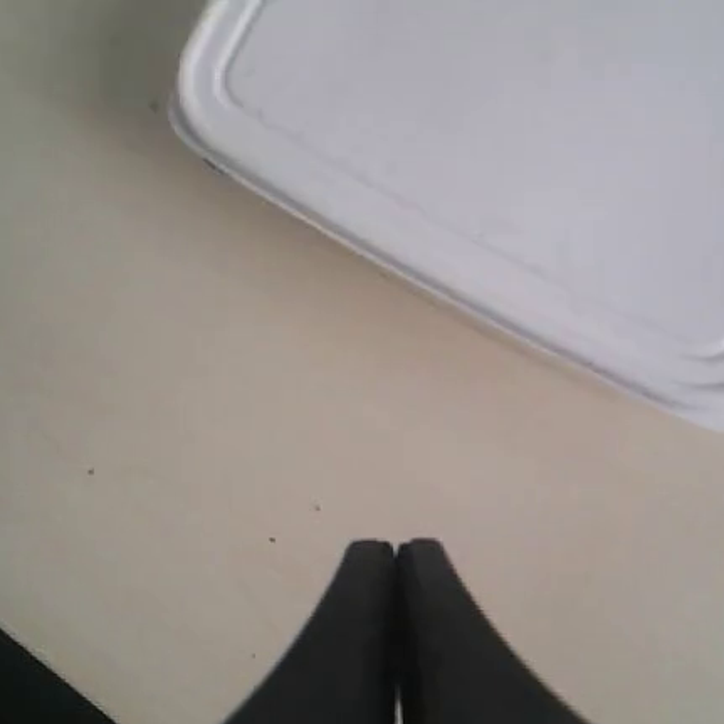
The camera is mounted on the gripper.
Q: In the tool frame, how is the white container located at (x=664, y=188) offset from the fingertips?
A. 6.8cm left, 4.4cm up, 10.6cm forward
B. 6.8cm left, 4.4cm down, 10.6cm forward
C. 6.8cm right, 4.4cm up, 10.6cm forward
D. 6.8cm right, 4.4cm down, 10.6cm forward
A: C.
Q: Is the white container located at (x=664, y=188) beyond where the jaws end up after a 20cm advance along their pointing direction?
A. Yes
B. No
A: B.
